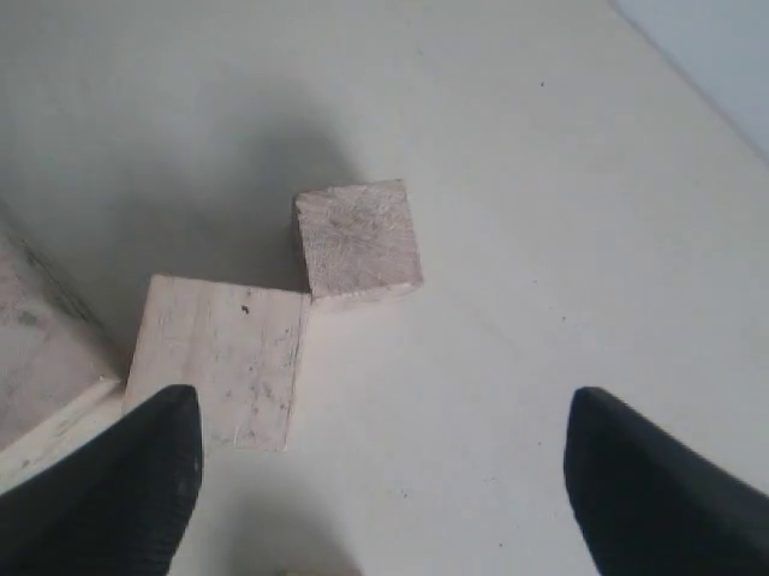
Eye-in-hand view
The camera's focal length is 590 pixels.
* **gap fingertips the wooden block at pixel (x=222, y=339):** 0.111 m
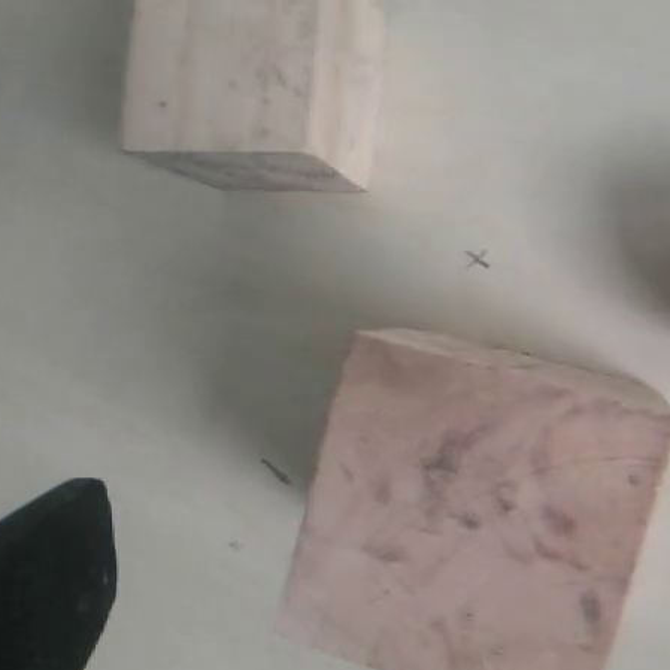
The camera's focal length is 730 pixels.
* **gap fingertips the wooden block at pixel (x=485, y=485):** 0.048 m
